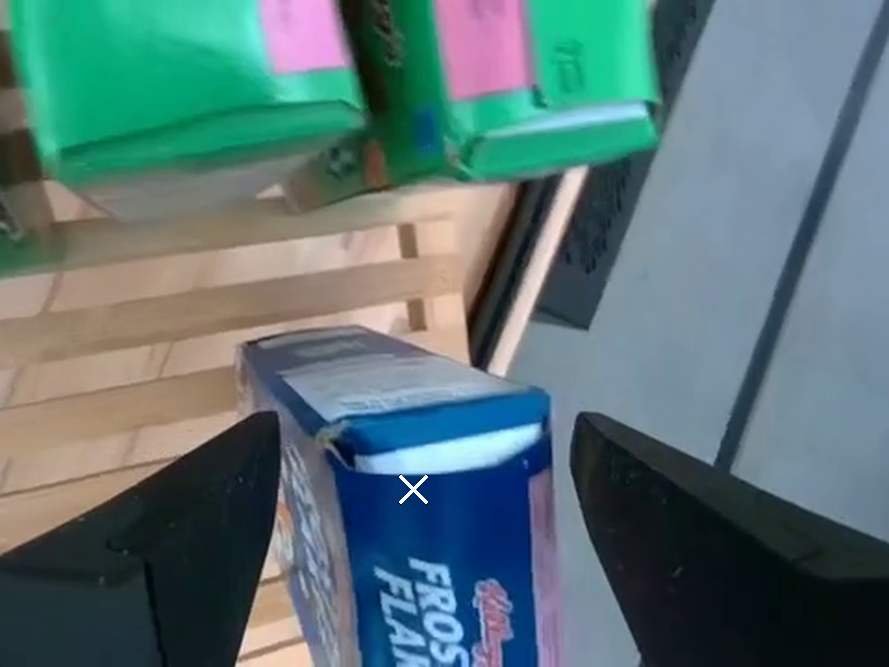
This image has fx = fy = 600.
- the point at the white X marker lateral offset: 0.4 cm left.
